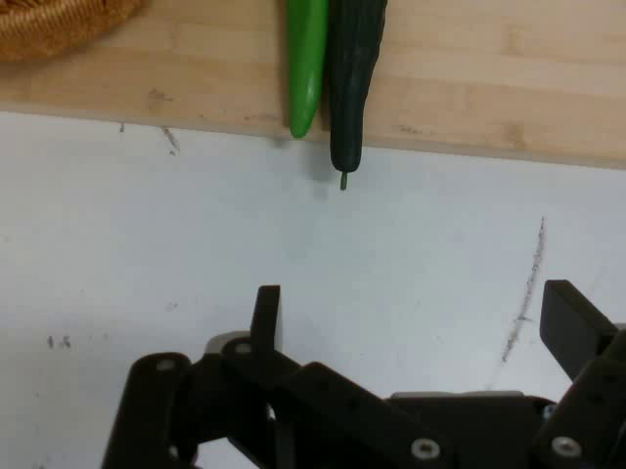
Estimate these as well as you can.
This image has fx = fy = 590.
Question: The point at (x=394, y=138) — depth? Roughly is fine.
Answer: 15 inches

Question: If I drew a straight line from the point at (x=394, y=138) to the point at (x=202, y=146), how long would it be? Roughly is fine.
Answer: 5 inches

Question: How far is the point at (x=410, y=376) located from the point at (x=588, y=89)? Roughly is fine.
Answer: 9 inches

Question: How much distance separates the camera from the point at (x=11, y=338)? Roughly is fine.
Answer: 14 inches

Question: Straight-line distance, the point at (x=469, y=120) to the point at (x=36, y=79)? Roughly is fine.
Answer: 11 inches

